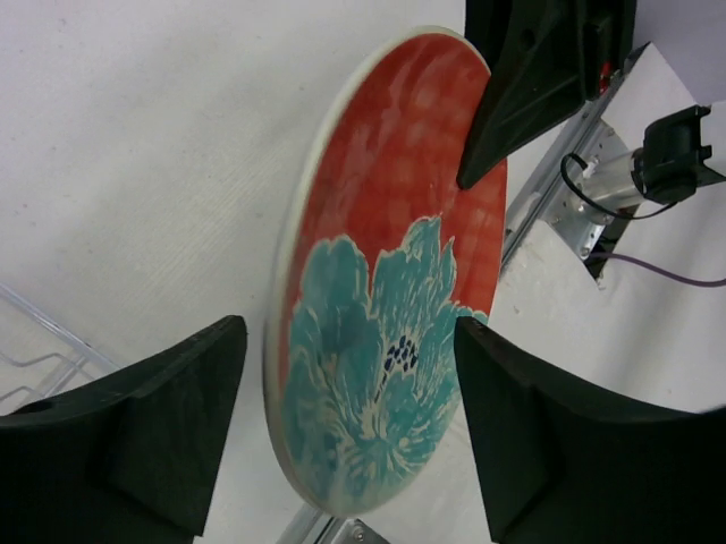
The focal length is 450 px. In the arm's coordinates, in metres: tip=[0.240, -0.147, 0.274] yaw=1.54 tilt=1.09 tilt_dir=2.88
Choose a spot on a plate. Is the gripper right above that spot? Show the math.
Plate: pixel (389, 252)
Going straight down, the gripper lands at: (327, 329)
Gap right in the image ≈ 0.035 m
Gap up in the image ≈ 0.037 m
Image right, in the arm's axes = (cos(yaw), sin(yaw)) = (cos(1.54), sin(1.54)) = (0.031, 1.000)
Image up, in the arm's axes = (-sin(yaw), cos(yaw)) = (-1.000, 0.031)
Move = gap right · image right + gap up · image up = 0.035 · (0.031, 1.000) + 0.037 · (-1.000, 0.031) = (-0.036, 0.036) m
Target = tip + move = (0.240, -0.147) + (-0.036, 0.036) = (0.204, -0.111) m
Distance to move = √((-0.036)² + 0.036²) = 0.051 m
Lined up (within 0.02 m)? 0.051 ≥ 0.02, so no
